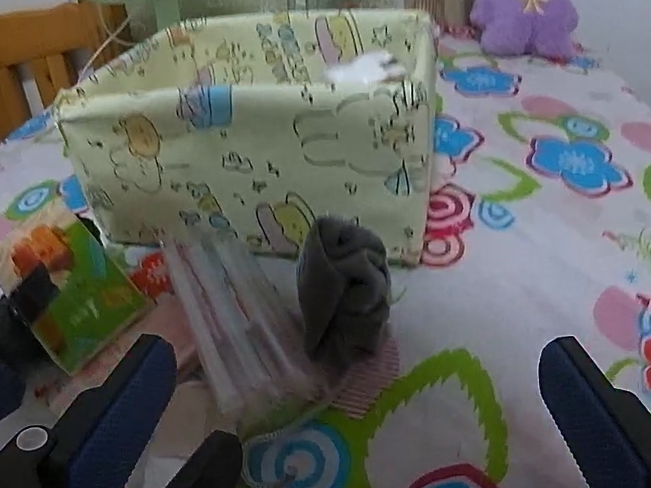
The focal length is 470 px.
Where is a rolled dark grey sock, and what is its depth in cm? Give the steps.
Position in the image: (346, 289)
Opposite edges: (298, 296), (390, 296)
Size in the image = 390 − 298 = 92 px
True size ≈ 3.6 cm
Depth = focal length × true size / size in the image = 470 × 3.6 / 92 = 18.4 cm
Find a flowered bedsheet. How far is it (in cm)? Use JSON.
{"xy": [587, 297], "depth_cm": 21.1}
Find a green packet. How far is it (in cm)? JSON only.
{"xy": [82, 289], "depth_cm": 18.4}
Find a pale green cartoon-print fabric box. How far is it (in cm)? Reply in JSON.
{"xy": [254, 145], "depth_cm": 20.7}
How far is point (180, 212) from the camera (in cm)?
23.5
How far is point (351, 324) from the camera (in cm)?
17.2
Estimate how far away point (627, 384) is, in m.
0.168
